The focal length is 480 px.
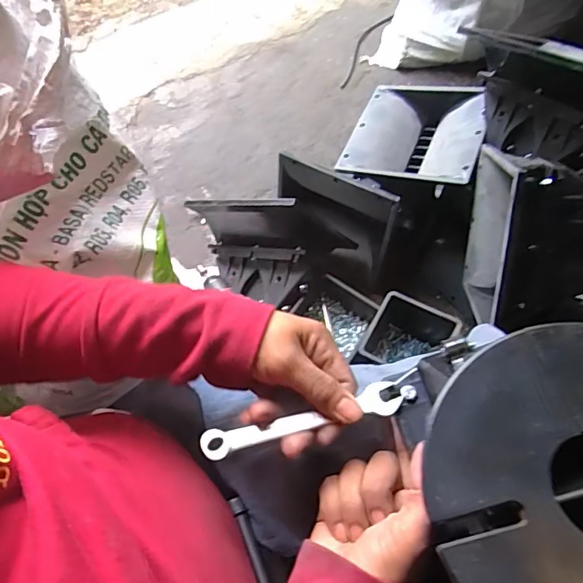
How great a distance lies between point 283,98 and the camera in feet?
4.243

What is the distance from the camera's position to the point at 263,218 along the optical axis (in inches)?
32.88

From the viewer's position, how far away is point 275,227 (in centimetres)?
84.3

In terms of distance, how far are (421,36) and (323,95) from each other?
27.9 cm

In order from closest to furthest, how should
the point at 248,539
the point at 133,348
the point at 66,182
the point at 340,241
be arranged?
1. the point at 133,348
2. the point at 248,539
3. the point at 66,182
4. the point at 340,241

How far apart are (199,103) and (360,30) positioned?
52.5 cm

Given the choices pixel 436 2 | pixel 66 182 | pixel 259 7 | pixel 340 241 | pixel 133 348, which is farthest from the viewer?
pixel 259 7

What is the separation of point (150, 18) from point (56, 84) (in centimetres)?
150.6

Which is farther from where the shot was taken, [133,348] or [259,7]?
[259,7]

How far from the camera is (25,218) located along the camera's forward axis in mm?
482

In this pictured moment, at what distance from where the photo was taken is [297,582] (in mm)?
294

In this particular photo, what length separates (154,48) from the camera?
1.600 metres

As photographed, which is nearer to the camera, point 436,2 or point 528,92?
point 528,92

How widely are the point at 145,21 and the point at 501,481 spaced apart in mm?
1839

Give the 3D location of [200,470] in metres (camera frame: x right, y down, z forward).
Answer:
(-0.072, 0.142, 0.382)

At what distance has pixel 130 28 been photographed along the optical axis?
5.377 ft

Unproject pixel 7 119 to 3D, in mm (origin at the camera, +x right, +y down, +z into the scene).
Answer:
(-212, -129, 359)

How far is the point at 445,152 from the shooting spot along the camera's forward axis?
2.798 ft

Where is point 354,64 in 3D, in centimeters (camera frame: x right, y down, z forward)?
(17.5, -63.2, 133.0)

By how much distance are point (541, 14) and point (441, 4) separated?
0.244 m

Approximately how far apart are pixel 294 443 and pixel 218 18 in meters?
1.584

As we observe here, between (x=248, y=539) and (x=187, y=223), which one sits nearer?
(x=248, y=539)

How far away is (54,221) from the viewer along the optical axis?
0.496 metres
